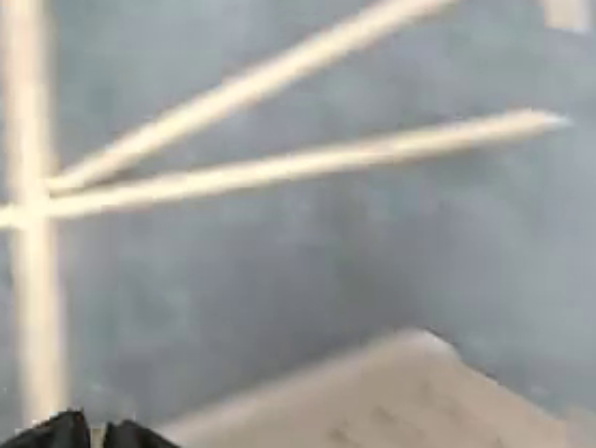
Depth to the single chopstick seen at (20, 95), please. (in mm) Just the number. 262
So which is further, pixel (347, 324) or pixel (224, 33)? pixel (347, 324)
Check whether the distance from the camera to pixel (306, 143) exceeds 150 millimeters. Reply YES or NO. YES
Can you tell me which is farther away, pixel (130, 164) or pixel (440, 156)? pixel (440, 156)
